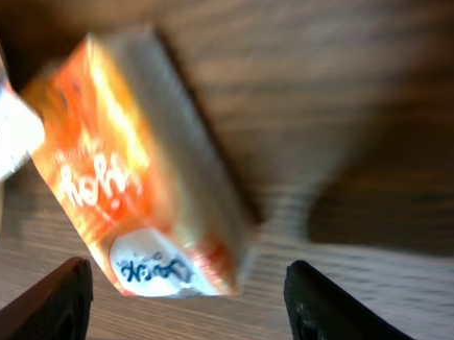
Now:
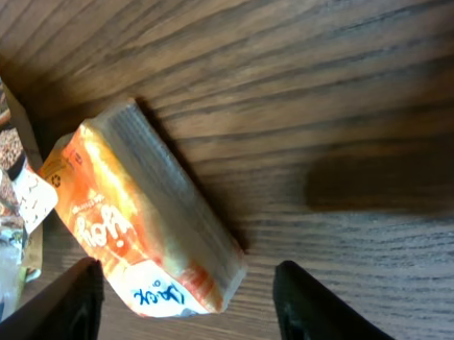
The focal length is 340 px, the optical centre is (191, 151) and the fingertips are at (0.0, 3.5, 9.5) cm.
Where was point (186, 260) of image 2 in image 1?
[203, 230]
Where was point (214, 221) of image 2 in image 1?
[230, 189]
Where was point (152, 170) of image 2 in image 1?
[169, 116]
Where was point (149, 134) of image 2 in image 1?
[167, 73]
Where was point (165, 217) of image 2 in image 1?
[183, 174]
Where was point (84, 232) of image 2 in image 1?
[68, 185]
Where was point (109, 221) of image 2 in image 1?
[103, 175]
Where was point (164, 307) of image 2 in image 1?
[158, 285]
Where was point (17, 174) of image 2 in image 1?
out of view
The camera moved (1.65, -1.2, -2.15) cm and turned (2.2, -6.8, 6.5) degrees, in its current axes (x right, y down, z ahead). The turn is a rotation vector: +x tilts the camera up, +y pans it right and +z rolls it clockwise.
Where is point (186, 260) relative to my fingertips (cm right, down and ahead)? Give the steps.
Match in image 1: (203, 230)
Lens distortion: small
Without the rotation = (203, 230) rotated by (-2.2, 6.8, -6.5) degrees = (254, 241)
Parallax in x = 254 - 186 = 68 px
Pixels from centre = 254 - 191 = 63 px
Depth = (focal length × move right - pixels from centre × move ahead) / parallax = (340 × 1.65 - 63 × (-2.15)) / 68 = (561 - (-135.45)) / 68 = 696.45 / 68 = 10.2 cm
Right of the camera = (x - centre x) × depth / focal length = (186 - 191) × 10.2 / 340 = -0.1 cm
Down from the camera = (y - centre y) × depth / focal length = (260 - 151) × 10.2 / 340 = 3.3 cm
From the fingertips = (right, down, depth) - fingertips = (-0.1, 3.3, 10.2) - (0.0, 3.5, 9.5) = (-0.1, -0.2, 0.7) cm
If I closed now, would that point be between the fingertips? maybe
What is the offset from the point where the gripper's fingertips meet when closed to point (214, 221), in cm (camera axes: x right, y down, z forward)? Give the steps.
Match in image 1: (230, 189)
Lens distortion: small
Without the rotation = (230, 189) rotated by (-2.2, 6.8, -6.5) degrees = (277, 196)
Parallax in x = 277 - 214 = 63 px
Pixels from centre = 277 - 191 = 86 px
Depth = (focal length × move right - pixels from centre × move ahead) / parallax = (340 × 1.65 - 86 × (-2.15)) / 63 = (561 - (-184.9)) / 63 = 745.9 / 63 = 11.8 cm
Right of the camera = (x - centre x) × depth / focal length = (214 - 191) × 11.8 / 340 = 0.8 cm
Down from the camera = (y - centre y) × depth / focal length = (221 - 151) × 11.8 / 340 = 2.4 cm
From the fingertips = (right, down, depth) - fingertips = (0.8, 2.4, 11.8) - (0.0, 3.5, 9.5) = (0.8, -1.1, 2.3) cm
If I closed now, would that point be between the fingertips? no
